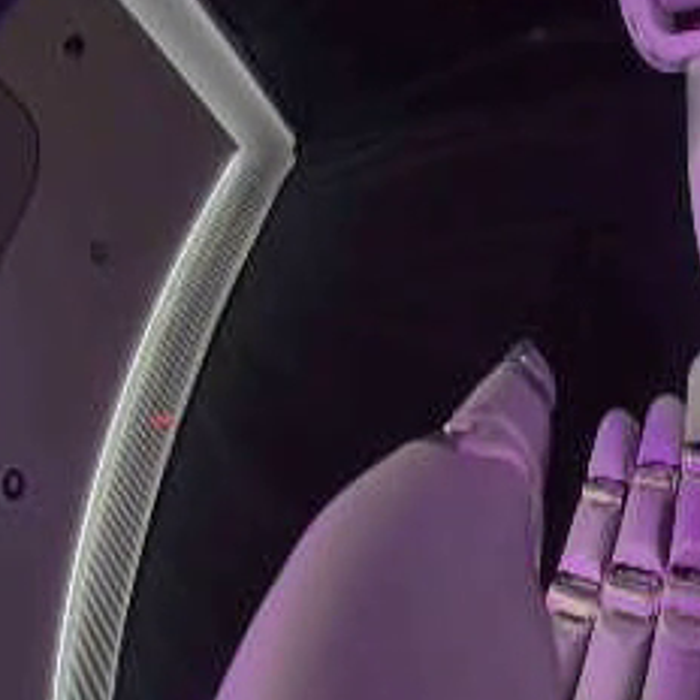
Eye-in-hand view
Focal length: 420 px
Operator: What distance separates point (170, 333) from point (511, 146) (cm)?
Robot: 136.4 centimeters
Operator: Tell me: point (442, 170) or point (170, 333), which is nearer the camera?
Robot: point (442, 170)
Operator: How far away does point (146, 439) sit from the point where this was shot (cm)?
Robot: 151.2 centimeters
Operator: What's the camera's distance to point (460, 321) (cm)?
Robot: 83.3 centimeters
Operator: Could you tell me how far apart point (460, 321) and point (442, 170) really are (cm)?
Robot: 49.2 centimeters
